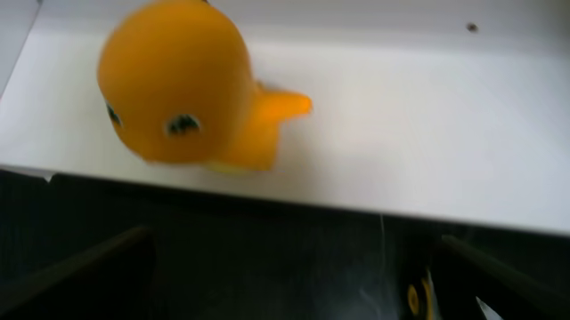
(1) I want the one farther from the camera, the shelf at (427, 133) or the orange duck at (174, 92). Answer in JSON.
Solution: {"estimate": "shelf"}
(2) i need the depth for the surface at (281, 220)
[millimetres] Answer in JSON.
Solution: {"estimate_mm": 300}
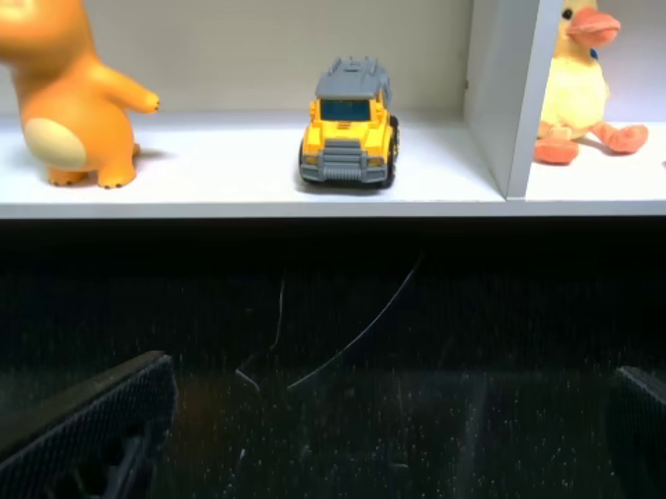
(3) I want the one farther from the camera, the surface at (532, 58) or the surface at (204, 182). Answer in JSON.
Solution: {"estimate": "surface at (204, 182)"}
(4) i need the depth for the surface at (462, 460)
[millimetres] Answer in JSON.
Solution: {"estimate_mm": 236}
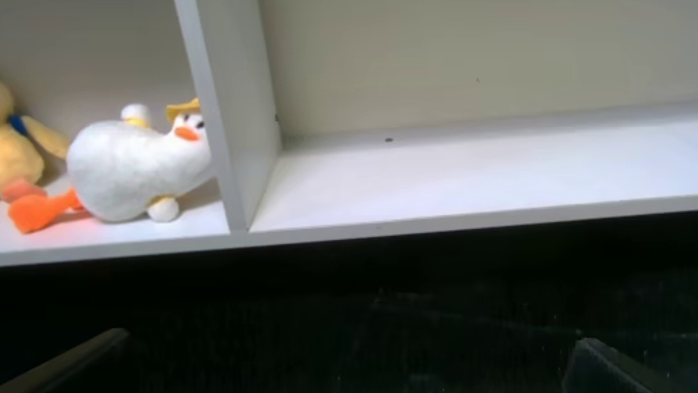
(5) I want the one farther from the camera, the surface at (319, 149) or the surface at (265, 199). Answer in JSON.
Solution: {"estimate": "surface at (319, 149)"}
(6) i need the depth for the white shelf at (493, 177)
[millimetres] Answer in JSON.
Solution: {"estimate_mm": 354}
